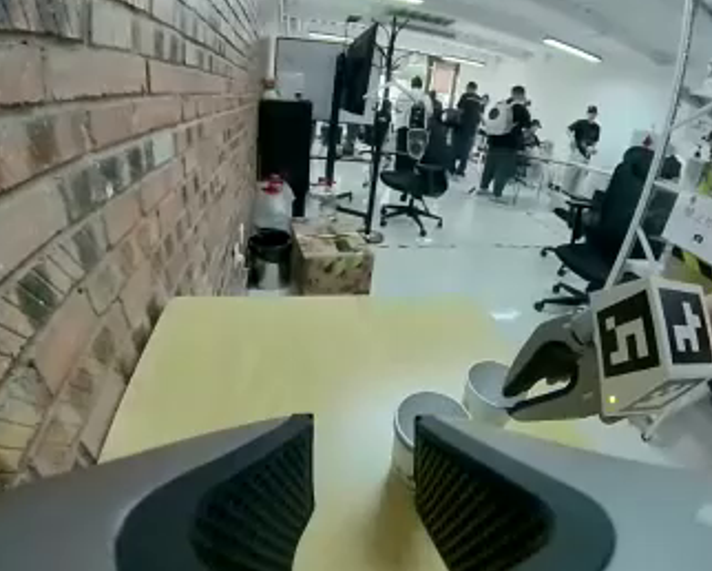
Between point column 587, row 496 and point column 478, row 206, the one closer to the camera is point column 587, row 496.
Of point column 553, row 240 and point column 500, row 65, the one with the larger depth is point column 500, row 65.
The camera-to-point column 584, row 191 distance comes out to 3.9 m.
